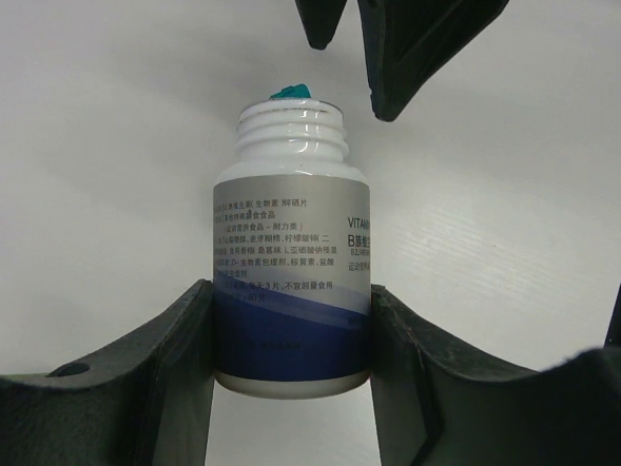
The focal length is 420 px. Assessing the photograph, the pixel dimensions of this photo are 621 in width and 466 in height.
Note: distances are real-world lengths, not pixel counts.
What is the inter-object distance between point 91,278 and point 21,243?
0.06 m

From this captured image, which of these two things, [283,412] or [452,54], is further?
[283,412]

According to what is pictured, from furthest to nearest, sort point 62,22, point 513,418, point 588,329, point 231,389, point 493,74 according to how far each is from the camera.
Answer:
point 62,22, point 493,74, point 588,329, point 231,389, point 513,418

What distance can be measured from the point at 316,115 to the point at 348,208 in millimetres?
30

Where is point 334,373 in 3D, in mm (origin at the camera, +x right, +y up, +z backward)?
(7, -38, -111)

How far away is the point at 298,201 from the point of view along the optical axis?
11.2 cm

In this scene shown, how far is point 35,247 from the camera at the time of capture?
293mm

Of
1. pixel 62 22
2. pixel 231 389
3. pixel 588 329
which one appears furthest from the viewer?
pixel 62 22

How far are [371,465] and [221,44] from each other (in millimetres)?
332

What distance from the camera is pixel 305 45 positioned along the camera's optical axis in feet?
1.12

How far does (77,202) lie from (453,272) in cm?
27.6

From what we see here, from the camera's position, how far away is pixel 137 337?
0.303 ft

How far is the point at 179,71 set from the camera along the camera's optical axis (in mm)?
338

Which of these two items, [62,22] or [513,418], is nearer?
[513,418]

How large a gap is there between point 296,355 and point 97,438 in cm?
5.9

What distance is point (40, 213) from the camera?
30.1cm

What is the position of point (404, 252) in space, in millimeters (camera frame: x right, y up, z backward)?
(64, -13, -286)

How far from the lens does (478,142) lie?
12.26 inches

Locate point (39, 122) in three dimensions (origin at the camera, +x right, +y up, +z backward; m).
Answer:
(-0.217, 0.088, -0.326)

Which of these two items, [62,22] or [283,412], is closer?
[283,412]

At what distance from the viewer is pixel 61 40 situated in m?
0.35

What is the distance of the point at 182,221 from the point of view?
297 millimetres

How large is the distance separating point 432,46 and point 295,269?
151 millimetres
